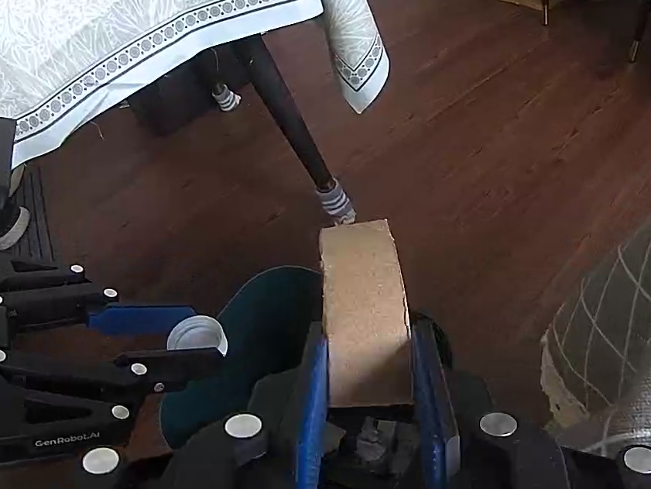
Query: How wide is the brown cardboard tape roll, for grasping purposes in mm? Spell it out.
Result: twenty-one millimetres
